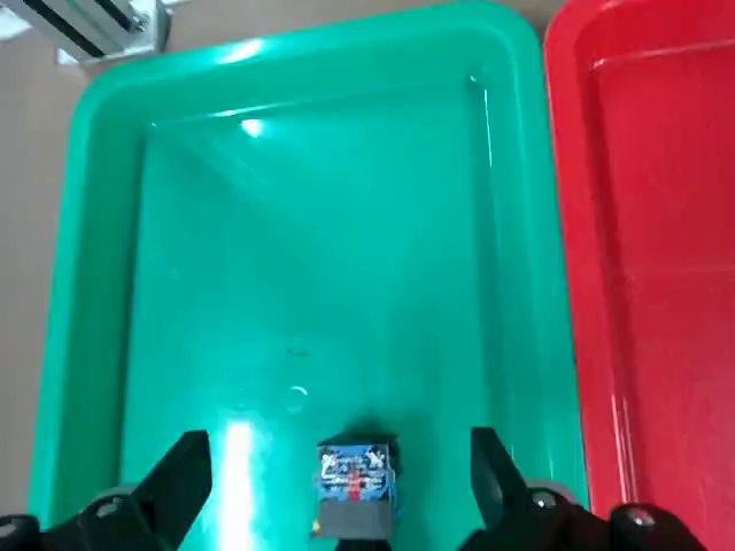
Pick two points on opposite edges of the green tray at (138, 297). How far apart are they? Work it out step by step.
True size ~ 26.2 cm
Opposite edges: (49, 314), (562, 265)
Size in pixels = sqrt((562 - 49)**2 + (314 - 265)**2) = 515 px
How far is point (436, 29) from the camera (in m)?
0.22
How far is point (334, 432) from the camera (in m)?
0.23
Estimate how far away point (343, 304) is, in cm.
23.5
